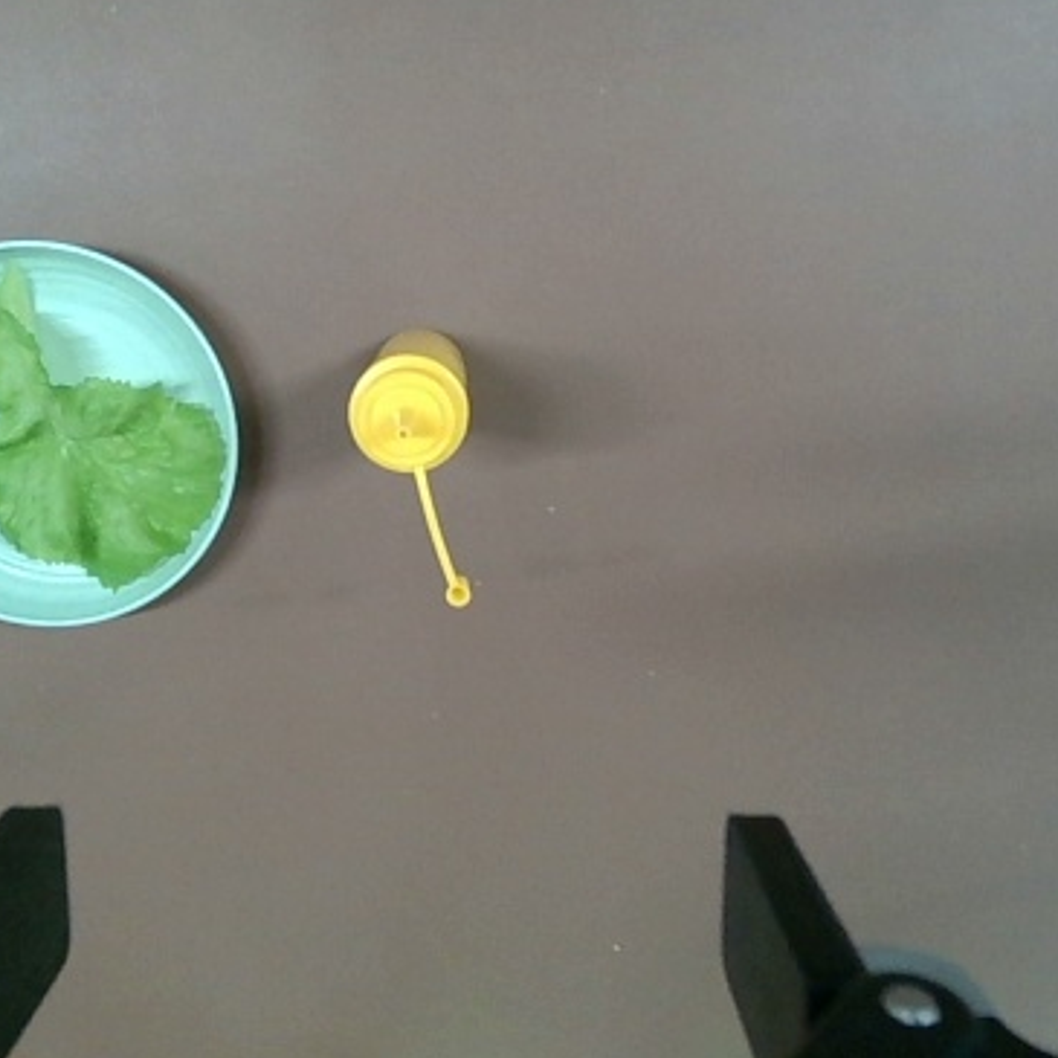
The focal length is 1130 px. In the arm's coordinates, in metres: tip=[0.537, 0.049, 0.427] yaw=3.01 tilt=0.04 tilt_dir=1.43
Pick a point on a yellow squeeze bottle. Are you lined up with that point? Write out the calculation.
Yellow squeeze bottle: at (410, 410)
Going straight down, the gripper lands at: (451, 416)
Error right in the picture: about -0.013 m
Error up in the picture: about 0.024 m
Picture right, in the arm's axes = (cos(yaw), sin(yaw)) = (cos(3.01), sin(3.01)) = (-0.991, 0.131)
Picture up, in the arm's axes = (-sin(yaw), cos(yaw)) = (-0.131, -0.991)
Move = error right * picture right + error up * picture up = -0.013 * (-0.991, 0.131) + 0.024 * (-0.131, -0.991) = (0.010, -0.025) m
New position = tip + move = (0.537, 0.049) + (0.010, -0.025) = (0.547, 0.024) m
Length of the move = sqrt(0.010^2 + (-0.025)^2) = 0.027 m
Lined up (within 0.02 m)? 0.027 >= 0.02, so no
